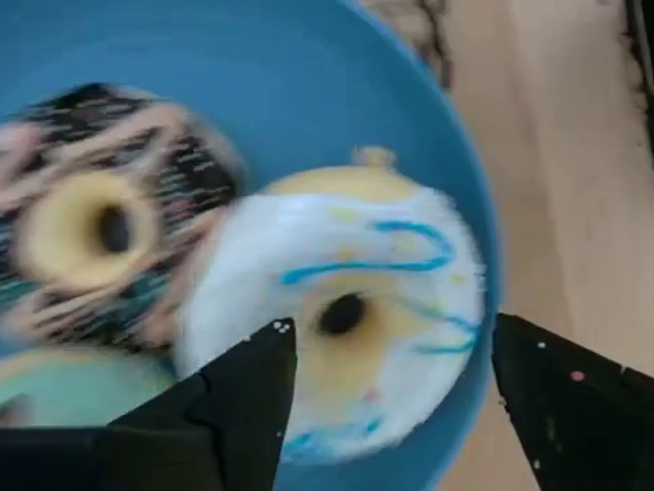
Q1. What depth does the camera see the deep-blue plate at (318,82) at? Give it in cm.
A1. 13.3cm

Q2. Distance between point (572,293) and point (138,29) please
Give it in cm.
A2. 17.1cm

Q3. Please identify which of point (514,258) and the white donut at (339,307) is nearest the camera.
A3. the white donut at (339,307)

Q4. i need the depth for point (487,465)
Give it in cm.
A4. 16.2cm

Q5. Estimate depth: point (138,29). Give it in cm.
A5. 13.1cm

Q6. From the camera's point of view, is point (572,293) or point (198,359) farther away?
A6. point (572,293)

